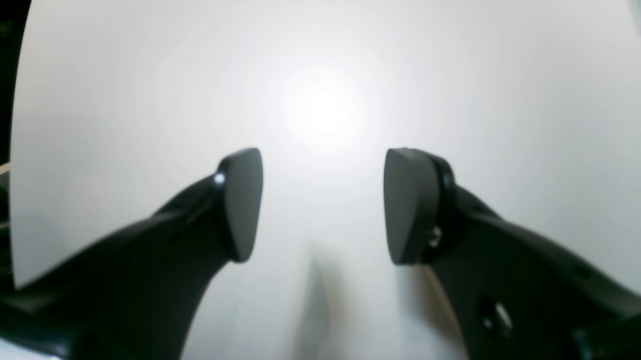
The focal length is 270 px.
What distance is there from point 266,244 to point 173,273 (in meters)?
0.14

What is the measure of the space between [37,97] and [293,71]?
32.2cm

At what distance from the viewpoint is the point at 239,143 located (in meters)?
0.23

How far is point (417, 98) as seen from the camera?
0.660 feet

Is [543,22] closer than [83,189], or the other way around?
[543,22]

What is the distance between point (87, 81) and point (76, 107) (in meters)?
0.03

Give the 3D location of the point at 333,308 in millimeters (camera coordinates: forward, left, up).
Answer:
(186, -5, -86)

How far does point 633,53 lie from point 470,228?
8.28 inches

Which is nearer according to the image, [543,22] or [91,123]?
[543,22]

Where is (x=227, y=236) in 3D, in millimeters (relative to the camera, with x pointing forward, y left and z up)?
(87, 32, -17)

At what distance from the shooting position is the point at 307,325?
0.617 feet

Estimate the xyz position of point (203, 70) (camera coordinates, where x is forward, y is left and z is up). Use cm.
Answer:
(26.0, 11.8, 10.8)

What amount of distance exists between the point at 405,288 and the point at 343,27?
211 millimetres

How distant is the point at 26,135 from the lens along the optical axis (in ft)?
1.00

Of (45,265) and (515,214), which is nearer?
(515,214)

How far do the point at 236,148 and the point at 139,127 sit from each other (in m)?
0.11

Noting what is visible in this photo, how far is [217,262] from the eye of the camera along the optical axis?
88mm

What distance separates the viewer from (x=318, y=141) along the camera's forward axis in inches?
8.44

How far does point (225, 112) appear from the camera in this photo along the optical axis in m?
0.24

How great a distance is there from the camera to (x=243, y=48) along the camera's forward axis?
254 millimetres

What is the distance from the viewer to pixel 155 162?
0.823 ft
